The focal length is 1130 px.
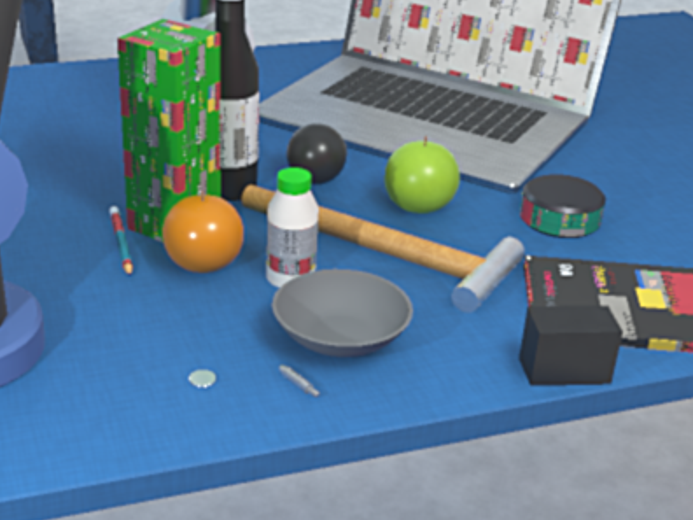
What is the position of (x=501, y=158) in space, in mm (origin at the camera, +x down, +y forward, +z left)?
(-116, 1302, -176)

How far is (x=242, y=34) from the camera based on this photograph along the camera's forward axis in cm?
113.2

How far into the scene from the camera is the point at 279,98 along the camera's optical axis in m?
1.420

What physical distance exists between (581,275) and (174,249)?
38.9 centimetres

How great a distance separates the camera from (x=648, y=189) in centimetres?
127.9

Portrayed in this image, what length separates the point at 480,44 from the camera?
4.823ft

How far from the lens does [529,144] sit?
1.339m

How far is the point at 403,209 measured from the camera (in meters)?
1.193

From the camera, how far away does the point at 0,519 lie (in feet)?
2.635

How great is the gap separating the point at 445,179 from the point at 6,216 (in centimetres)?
48.0

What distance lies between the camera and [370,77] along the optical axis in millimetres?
1492

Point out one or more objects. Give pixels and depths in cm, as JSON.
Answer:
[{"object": "hammer", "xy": [415, 251], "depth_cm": 109.6}, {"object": "box", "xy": [168, 119], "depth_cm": 104.7}, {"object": "laptop", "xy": [468, 37], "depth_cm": 147.6}, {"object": "bottle", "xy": [237, 90], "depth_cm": 114.1}]

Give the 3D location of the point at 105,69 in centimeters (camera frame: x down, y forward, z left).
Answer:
(-25.7, 151.0, 32.4)
